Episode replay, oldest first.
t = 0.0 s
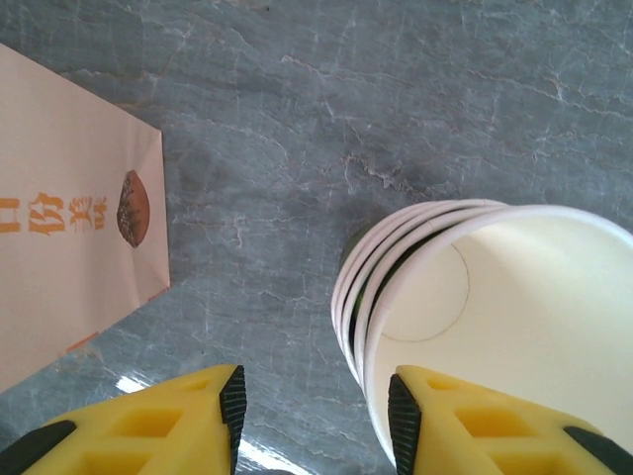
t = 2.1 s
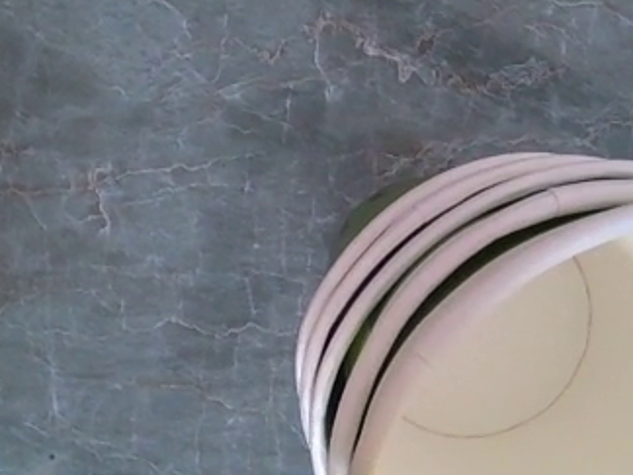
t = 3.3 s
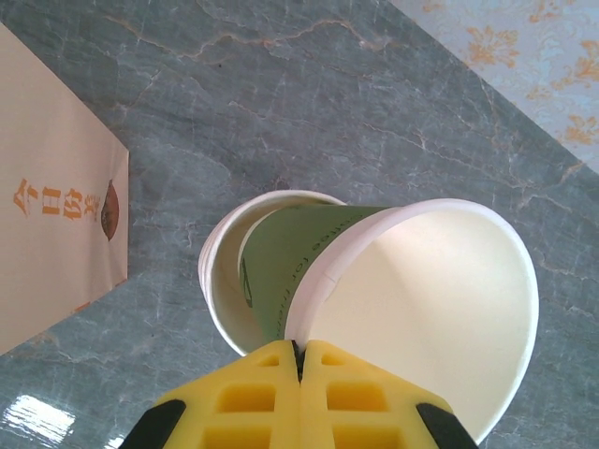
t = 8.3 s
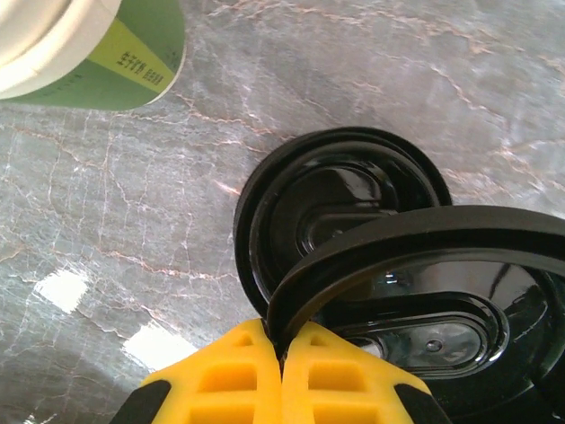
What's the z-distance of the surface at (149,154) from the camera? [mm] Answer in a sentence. The camera is 176 mm from the surface at (149,154).
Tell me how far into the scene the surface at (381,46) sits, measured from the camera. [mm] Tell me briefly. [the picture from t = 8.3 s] Looks like 172 mm.
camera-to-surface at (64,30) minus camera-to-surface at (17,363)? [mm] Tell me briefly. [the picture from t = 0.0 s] Close to 129 mm.
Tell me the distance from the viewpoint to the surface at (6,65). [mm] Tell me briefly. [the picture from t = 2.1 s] About 250 mm from the camera.
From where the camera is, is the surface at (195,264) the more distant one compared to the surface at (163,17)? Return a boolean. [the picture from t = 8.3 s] true
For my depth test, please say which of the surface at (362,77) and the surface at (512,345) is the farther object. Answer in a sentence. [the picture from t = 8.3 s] I'd go with the surface at (362,77).
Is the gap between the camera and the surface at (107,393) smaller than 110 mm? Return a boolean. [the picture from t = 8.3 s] false
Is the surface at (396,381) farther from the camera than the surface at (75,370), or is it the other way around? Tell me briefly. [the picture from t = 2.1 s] Farther: the surface at (75,370)
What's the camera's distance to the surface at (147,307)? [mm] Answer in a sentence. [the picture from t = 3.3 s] The surface at (147,307) sits about 313 mm away.
